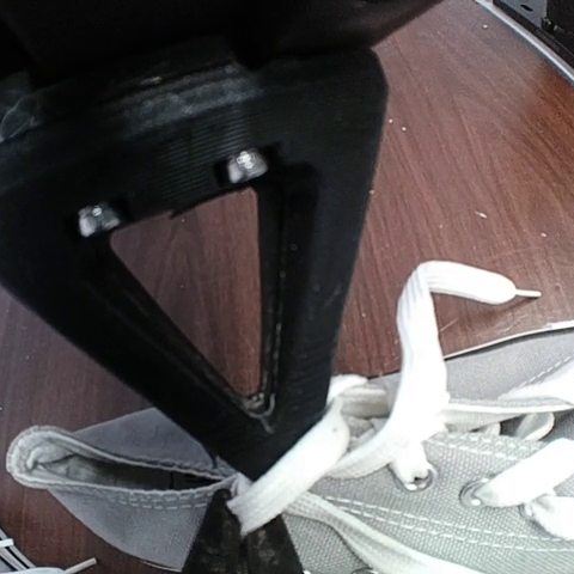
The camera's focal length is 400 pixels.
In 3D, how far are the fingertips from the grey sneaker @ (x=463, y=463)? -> 5.5 centimeters
